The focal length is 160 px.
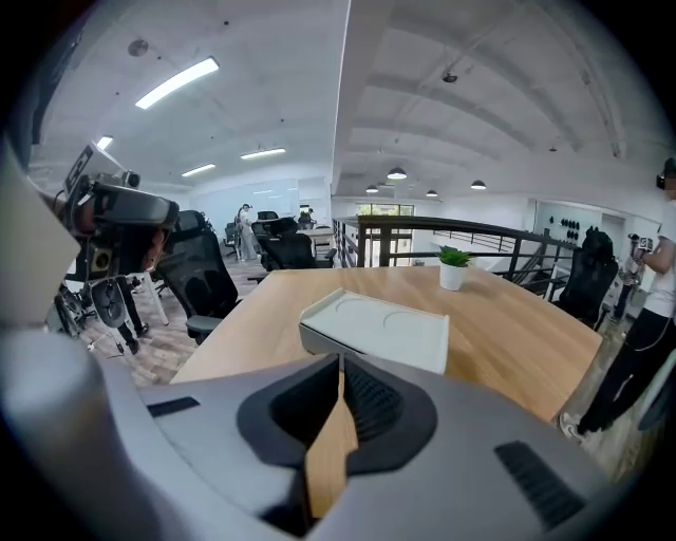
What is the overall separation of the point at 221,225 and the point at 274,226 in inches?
202.50

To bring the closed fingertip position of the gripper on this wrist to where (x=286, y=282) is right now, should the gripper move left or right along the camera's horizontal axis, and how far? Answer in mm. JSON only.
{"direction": "left", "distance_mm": 214}

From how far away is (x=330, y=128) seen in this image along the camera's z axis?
3.335m

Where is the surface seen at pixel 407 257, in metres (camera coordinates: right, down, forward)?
(0.441, -0.123, 0.992)

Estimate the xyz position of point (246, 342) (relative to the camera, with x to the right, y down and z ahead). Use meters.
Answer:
(-0.213, 0.153, 0.320)

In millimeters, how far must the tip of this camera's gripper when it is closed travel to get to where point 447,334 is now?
214

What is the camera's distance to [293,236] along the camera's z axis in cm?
121.0

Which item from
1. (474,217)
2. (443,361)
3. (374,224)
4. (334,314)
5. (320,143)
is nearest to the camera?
(443,361)

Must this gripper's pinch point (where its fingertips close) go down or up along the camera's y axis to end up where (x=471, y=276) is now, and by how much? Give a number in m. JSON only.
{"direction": "up", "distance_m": 0.052}

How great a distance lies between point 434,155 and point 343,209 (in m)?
3.836

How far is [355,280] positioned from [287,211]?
15.796 feet

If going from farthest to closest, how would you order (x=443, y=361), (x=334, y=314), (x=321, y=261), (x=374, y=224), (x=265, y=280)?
(x=321, y=261) > (x=374, y=224) > (x=265, y=280) > (x=334, y=314) > (x=443, y=361)

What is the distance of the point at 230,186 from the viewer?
14.117ft

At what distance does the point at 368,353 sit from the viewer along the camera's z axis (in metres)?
0.215

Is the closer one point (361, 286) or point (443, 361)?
point (443, 361)

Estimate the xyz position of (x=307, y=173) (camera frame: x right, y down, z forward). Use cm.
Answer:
(-97.8, -315.3, 437.8)

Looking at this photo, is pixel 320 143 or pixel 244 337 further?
pixel 320 143

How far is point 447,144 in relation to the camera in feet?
11.299

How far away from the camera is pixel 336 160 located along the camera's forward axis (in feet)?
9.214

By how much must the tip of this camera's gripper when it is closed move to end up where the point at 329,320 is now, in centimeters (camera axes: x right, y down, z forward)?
(-1.3, 3.0, 18.2)

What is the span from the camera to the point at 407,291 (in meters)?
0.552

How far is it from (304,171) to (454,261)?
5174 mm

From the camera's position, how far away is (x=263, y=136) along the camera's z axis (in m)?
3.307

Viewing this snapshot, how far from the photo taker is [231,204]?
445.6 cm

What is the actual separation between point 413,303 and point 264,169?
556.8cm

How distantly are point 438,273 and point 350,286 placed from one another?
463 millimetres

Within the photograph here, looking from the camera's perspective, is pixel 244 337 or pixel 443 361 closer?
pixel 443 361
